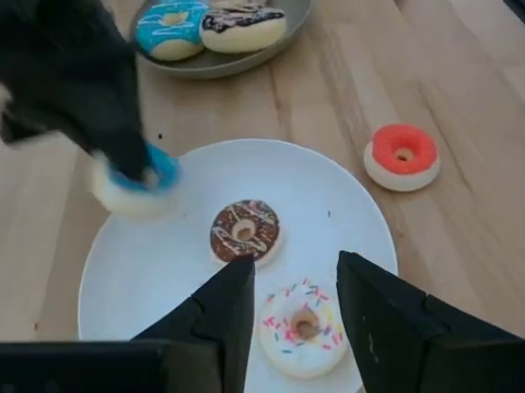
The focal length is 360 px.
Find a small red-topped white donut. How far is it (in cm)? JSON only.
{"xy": [401, 156], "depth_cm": 24.5}
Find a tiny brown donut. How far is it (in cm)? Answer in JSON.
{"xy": [246, 229], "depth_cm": 22.8}
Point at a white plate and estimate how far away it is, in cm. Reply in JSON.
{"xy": [151, 263], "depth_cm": 24.4}
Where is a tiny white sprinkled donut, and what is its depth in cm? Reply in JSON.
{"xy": [304, 343], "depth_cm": 18.4}
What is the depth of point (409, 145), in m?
0.24
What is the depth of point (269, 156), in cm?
26.4
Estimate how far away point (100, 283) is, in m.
0.23
